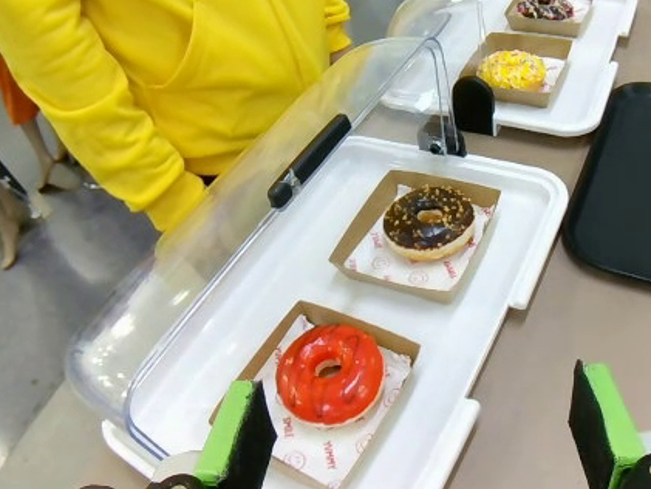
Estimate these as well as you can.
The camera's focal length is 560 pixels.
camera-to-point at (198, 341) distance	55.9 cm
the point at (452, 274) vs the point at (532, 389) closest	The point at (532, 389)
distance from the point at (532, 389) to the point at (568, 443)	5.8 cm
